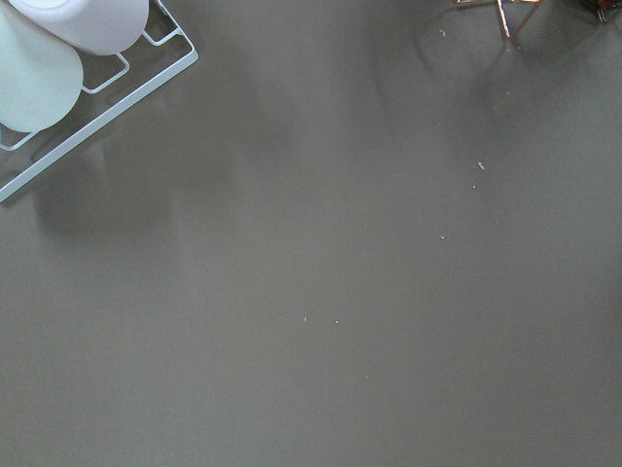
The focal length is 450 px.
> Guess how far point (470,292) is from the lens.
38.3 cm
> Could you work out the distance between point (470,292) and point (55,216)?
36.8 cm
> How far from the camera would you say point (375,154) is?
40.0 cm
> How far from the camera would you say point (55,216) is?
40.1 cm
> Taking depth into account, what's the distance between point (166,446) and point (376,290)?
21.7 cm
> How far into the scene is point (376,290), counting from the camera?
38.5 cm
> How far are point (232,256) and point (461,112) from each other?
23.9 cm
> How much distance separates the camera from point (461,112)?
40.3 cm
